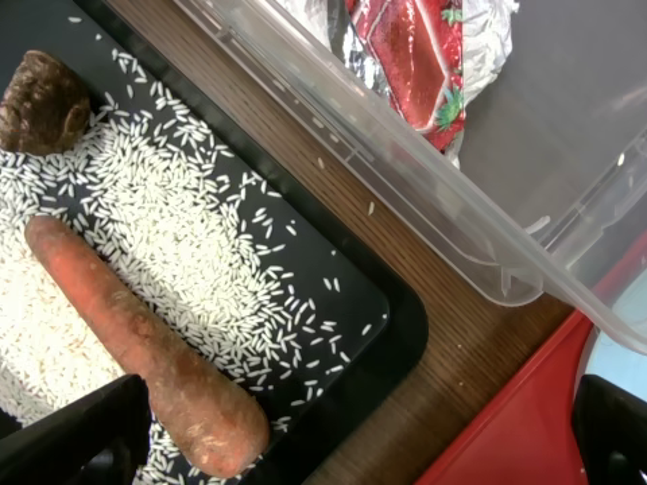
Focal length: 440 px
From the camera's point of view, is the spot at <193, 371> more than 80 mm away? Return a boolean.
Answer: True
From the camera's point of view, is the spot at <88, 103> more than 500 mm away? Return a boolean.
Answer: False
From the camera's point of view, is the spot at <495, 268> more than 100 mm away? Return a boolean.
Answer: True
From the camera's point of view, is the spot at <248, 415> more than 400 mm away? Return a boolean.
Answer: False
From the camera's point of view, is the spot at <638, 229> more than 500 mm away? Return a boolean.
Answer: False
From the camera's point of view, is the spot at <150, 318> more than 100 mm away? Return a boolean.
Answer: True
